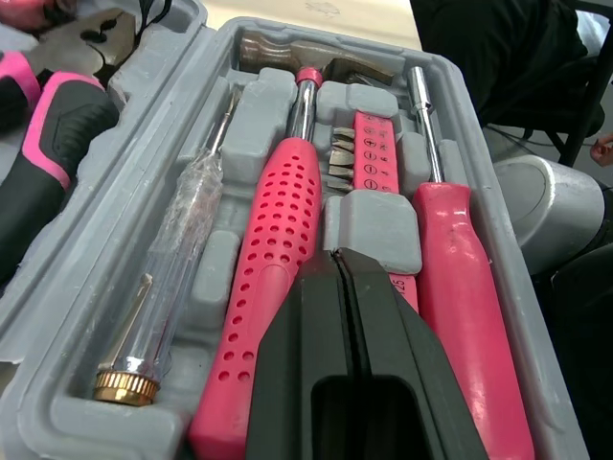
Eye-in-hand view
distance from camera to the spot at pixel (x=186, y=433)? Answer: 7.6 cm
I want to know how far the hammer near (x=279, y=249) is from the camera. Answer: 10.1 cm
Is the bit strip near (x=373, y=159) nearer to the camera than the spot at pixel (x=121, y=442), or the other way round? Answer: the spot at pixel (x=121, y=442)
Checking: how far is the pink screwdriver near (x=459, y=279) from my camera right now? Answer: 10.7 cm
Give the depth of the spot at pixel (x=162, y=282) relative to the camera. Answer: 9.8 cm
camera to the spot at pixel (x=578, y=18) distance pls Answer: 78.4 cm
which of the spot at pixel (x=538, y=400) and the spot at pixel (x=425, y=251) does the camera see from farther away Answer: the spot at pixel (x=425, y=251)
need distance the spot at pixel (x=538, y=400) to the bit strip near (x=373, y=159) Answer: 8.9 cm
